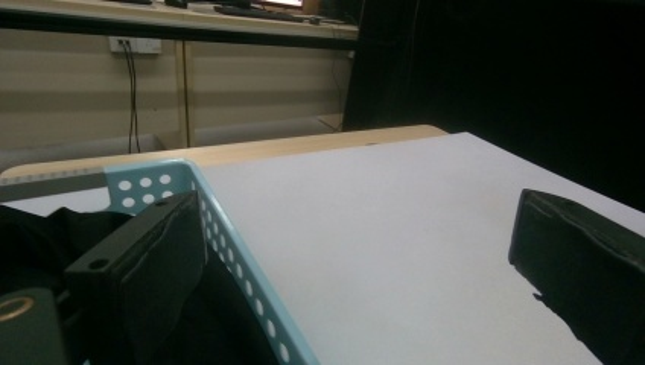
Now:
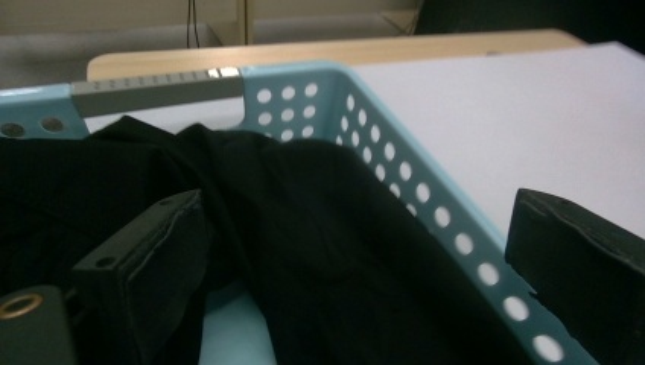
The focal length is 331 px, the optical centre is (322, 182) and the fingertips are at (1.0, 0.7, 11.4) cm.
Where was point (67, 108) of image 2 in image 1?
out of view
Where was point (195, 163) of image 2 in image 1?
[48, 233]
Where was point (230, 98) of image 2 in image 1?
[95, 188]
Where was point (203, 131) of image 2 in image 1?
[65, 212]
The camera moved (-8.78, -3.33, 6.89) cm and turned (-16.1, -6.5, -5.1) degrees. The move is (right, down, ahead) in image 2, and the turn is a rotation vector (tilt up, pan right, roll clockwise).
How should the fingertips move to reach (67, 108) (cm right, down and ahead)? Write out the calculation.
Match in image 1: out of view, so can't triangulate
Estimated depth ≈ 15.4 cm
Right of the camera = (x − centre x) × depth ÷ focal length = (67 − 322) × 15.4 ÷ 331 = -11.9 cm
Down from the camera = (y − centre y) × depth ÷ focal length = (108 − 182) × 15.4 ÷ 331 = -3.4 cm
From the fingertips = (right, down, depth) − fingertips = (-11.9, -3.4, 15.4) − (1.0, 0.7, 11.4) = (-12.9, -4.1, 4.0) cm
Between the fingers? no
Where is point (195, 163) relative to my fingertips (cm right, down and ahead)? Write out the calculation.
Match in image 1: (48, 233)
Lens distortion: small
Corrected for the turn = (48, 233) rotated by (16.1, 6.5, 5.1) degrees = (106, 118)
Disparity in x = 106 − 195 = -89 px
Pixels from centre = 106 − 322 = -216 px
Depth = (focal length × move right − pixels from centre × move ahead) ÷ disparity = (331 × (-8.78) − (-216) × 6.89) ÷ (-89) = (-2906.18 − (-1488.24)) ÷ (-89) = -1417.94 ÷ (-89) = 15.9 cm
Right of the camera = (x − centre x) × depth ÷ focal length = (195 − 322) × 15.9 ÷ 331 = -6.1 cm
Down from the camera = (y − centre y) × depth ÷ focal length = (163 − 182) × 15.9 ÷ 331 = -0.9 cm
From the fingertips = (right, down, depth) − fingertips = (-6.1, -0.9, 15.9) − (1.0, 0.7, 11.4) = (-7.1, -1.6, 4.5) cm
Between the fingers? no
